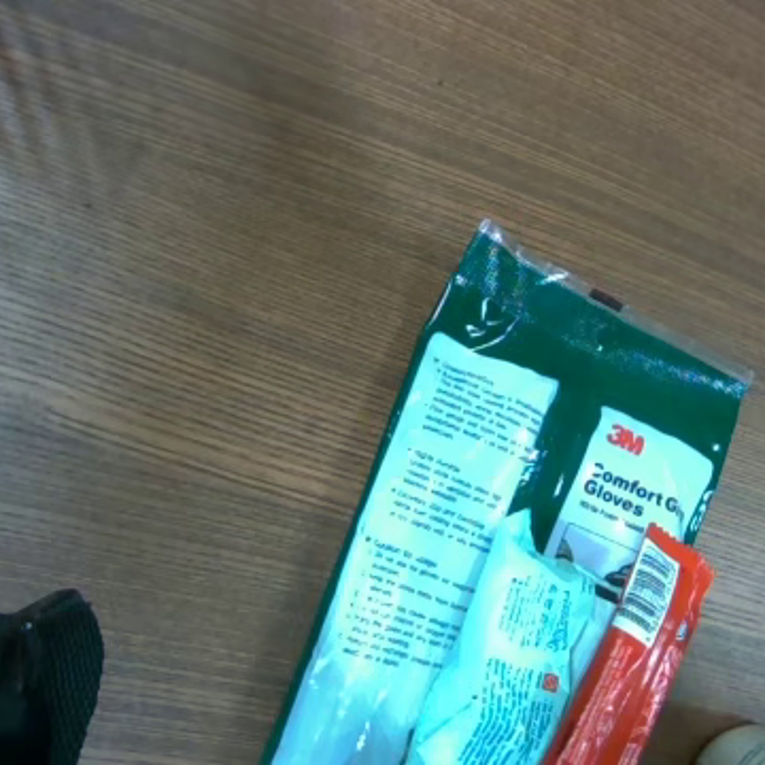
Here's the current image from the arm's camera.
Prompt: Q: how far are the fingertips from the red tube pack located at (625,683) (cm)?
Response: 14.6 cm.

